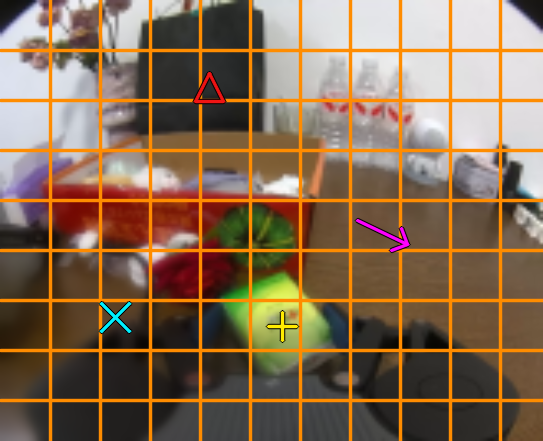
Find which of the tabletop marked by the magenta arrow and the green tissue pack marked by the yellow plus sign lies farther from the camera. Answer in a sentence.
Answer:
I think the tabletop.
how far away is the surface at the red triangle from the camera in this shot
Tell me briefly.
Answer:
Somewhere near 38.6 cm.
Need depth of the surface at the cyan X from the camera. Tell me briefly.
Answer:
Approximately 16.1 cm.
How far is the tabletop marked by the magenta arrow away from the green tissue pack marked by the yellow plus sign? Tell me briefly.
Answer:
About 19.9 cm.
